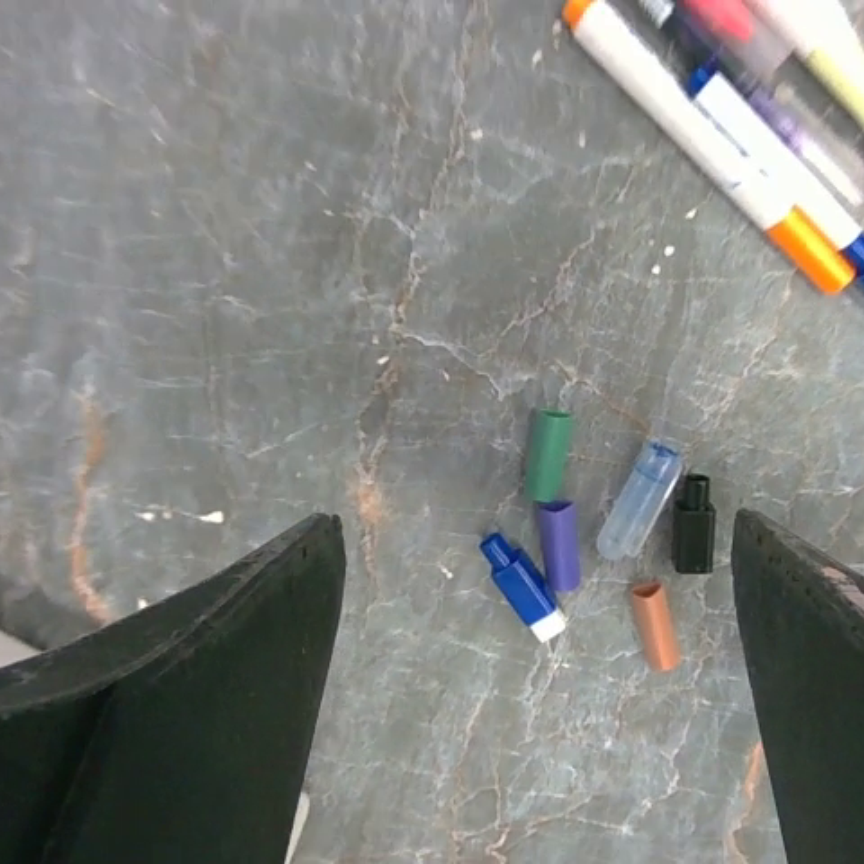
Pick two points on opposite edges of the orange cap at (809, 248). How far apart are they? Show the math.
Physical size ≈ 2.9 cm
Endpoints: (782, 221), (846, 285)
Size in the image = √((846 - 782)² + (285 - 221)²) = 91 px
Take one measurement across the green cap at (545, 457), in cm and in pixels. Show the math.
Physical size ≈ 3.2 cm
Endpoints: (537, 502), (555, 412)
Size in the image = √((555 - 537)² + (502 - 412)²) = 92 px
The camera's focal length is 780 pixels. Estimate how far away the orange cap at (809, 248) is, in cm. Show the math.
Depth = focal length · physical size / size in the image = 780 · 2.9 / 91 = 24.9 cm
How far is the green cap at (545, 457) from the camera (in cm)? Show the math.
Depth = focal length · physical size / size in the image = 780 · 3.2 / 92 = 27.1 cm
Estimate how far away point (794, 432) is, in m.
0.268
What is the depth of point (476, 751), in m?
0.298
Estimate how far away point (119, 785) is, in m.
0.070
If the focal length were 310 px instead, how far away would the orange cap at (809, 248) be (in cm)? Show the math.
Depth = focal length · physical size / size in the image = 310 · 2.9 / 91 = 9.9 cm
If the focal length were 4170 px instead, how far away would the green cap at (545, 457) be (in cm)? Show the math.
Depth = focal length · physical size / size in the image = 4170 · 3.2 / 92 = 145.0 cm
